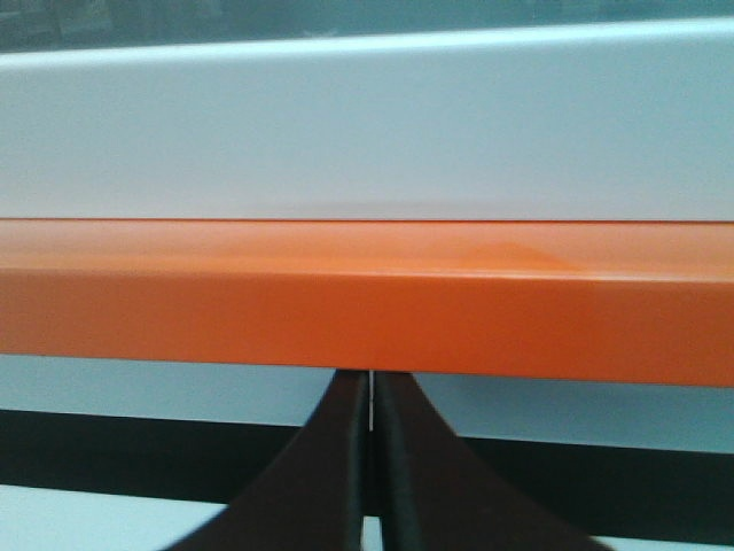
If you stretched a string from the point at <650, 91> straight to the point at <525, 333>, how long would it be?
5.0 centimetres
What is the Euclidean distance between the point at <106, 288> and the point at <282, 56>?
5.9 centimetres
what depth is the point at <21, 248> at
12.7 centimetres
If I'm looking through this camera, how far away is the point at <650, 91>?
10.5 centimetres
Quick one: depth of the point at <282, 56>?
11.3 centimetres
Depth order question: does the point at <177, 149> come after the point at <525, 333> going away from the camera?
Yes
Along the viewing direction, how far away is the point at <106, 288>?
11.7 centimetres
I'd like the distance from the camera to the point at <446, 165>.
11.7 centimetres
